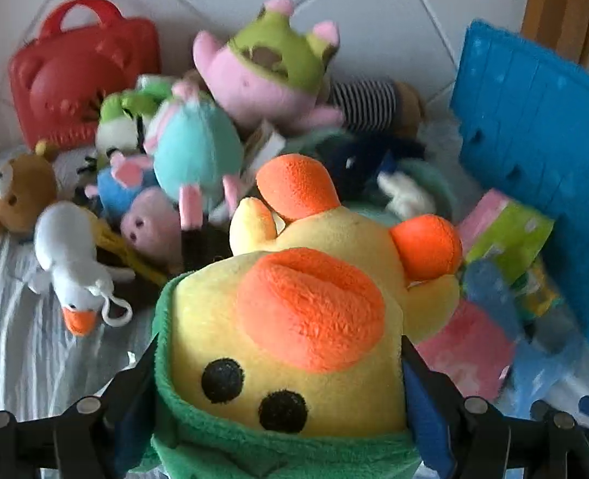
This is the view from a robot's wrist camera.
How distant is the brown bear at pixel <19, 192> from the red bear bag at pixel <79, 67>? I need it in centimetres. 24.3 centimetres
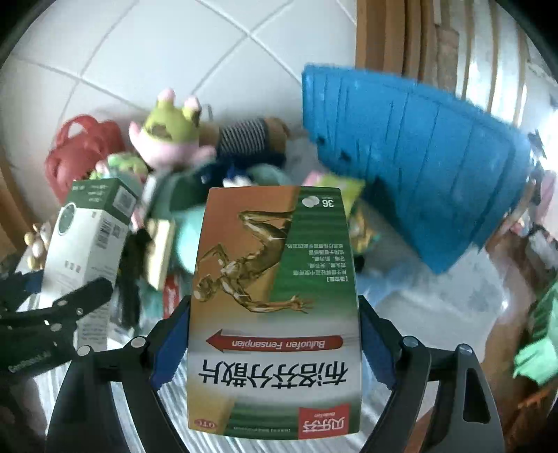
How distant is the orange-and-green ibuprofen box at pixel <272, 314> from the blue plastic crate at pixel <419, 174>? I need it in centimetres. 31.5 centimetres
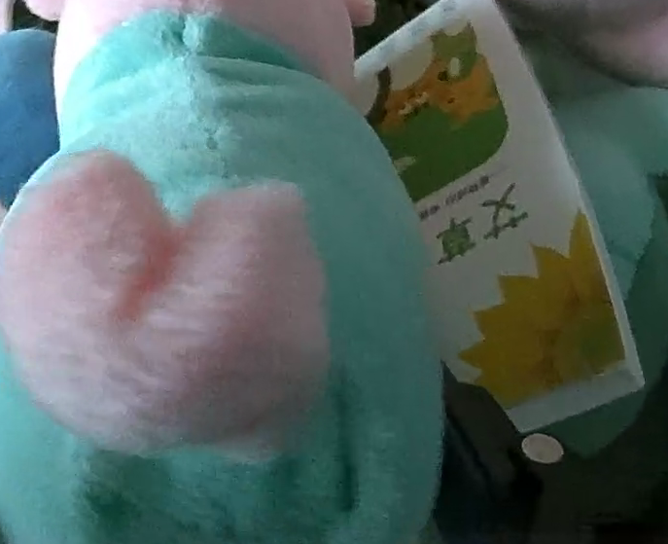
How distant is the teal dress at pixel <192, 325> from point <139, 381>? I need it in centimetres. 0.8 centimetres
